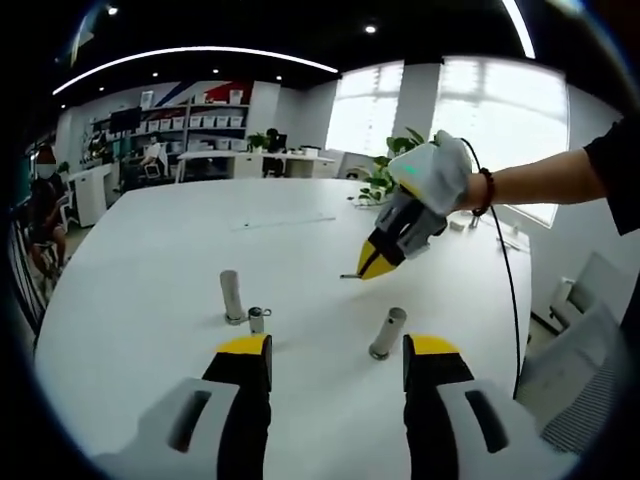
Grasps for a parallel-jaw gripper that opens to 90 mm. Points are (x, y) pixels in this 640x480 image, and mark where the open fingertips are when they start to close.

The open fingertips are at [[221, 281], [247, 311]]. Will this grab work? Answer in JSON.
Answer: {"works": true}

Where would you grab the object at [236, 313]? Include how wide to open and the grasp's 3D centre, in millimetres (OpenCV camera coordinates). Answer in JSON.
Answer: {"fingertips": [[214, 299], [249, 295]], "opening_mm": 42, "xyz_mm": [-112, 59, 211]}

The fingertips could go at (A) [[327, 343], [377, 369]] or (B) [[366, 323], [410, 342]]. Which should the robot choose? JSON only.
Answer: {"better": "B", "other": "misses"}

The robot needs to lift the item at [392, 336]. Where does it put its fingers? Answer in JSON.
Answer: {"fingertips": [[382, 320], [394, 346]]}

